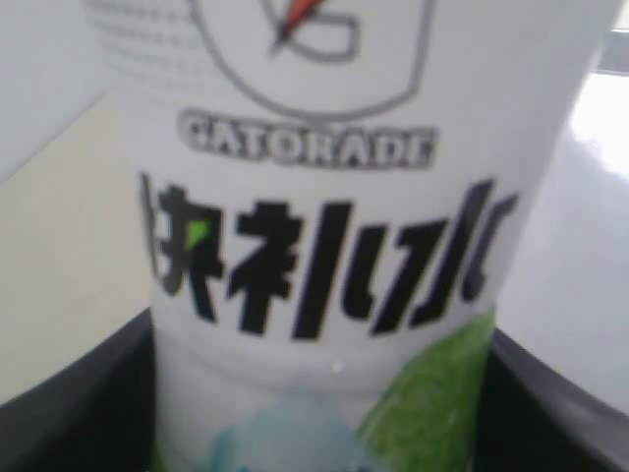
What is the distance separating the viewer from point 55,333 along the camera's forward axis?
216mm

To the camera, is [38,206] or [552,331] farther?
[38,206]

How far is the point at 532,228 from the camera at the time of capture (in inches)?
6.91

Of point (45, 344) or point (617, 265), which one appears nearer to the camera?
point (617, 265)

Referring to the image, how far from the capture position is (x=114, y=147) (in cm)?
32.5

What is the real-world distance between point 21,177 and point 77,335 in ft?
0.548

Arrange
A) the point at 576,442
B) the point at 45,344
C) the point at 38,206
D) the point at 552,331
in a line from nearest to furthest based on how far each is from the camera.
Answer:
the point at 576,442 → the point at 552,331 → the point at 45,344 → the point at 38,206

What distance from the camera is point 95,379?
0.230ft

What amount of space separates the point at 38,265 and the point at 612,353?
256 mm

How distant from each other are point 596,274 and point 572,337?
0.025 meters

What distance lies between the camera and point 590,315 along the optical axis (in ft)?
0.487

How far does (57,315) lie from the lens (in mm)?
223

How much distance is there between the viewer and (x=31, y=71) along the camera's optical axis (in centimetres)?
34.0

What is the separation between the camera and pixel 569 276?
15.9 centimetres

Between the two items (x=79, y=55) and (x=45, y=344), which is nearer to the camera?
(x=45, y=344)

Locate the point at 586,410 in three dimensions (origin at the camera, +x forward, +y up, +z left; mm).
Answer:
(65, -26, -36)

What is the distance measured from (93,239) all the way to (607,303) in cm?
23.4

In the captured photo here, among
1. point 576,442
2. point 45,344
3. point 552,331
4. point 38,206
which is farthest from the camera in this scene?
point 38,206

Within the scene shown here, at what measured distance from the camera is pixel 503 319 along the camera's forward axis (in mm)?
155

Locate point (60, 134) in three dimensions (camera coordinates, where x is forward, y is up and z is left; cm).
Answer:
(35.7, 5.9, 18.4)

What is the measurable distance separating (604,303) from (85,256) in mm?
228

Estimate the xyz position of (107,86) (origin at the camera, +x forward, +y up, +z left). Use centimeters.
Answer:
(38.4, 10.1, 16.2)

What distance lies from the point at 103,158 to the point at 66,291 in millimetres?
113
